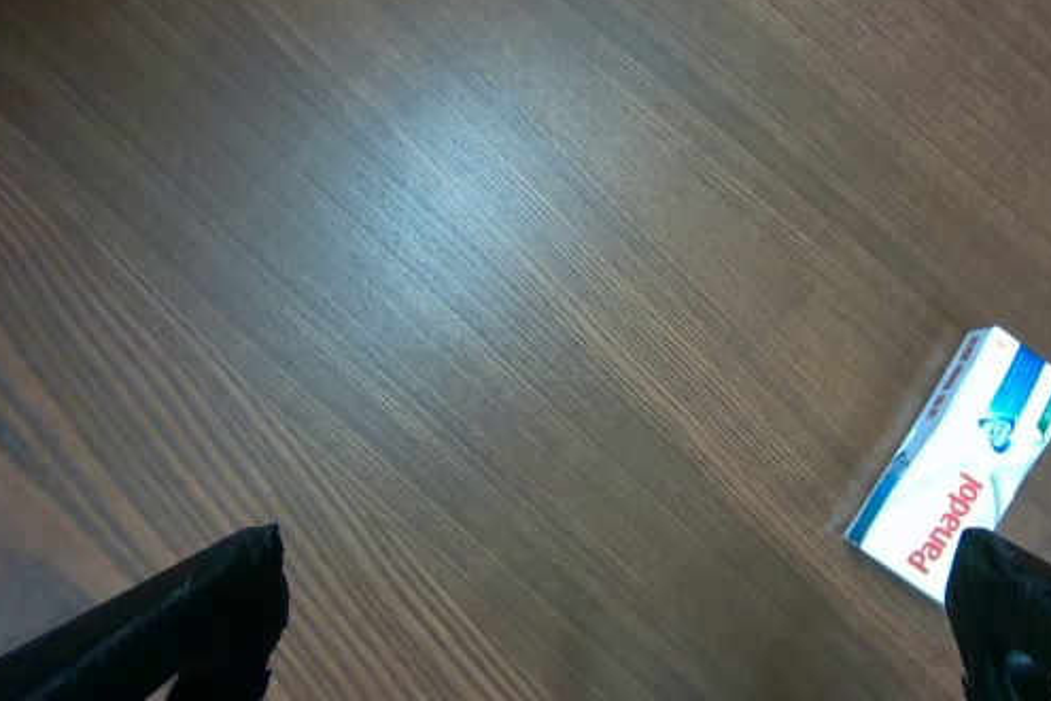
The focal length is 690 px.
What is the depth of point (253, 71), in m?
0.333
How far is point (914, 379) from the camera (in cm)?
33.6
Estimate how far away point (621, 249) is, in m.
0.334
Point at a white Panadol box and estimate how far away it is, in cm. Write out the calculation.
Location: (998, 404)
Edge pixels: (891, 568), (1031, 353)
Size in pixels = sqrt((1031 - 891)^2 + (568 - 353)^2) = 257 px
Physical size ≈ 11.8 cm
Depth = focal length * physical size / size in pixels = 690 * 11.8 / 257 = 31.7 cm
